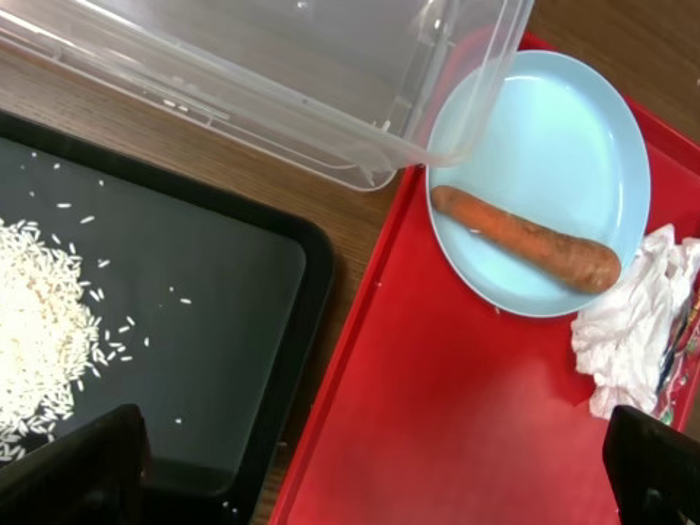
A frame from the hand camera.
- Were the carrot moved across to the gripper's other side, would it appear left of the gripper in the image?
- yes
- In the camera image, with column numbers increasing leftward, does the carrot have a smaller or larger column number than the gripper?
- smaller
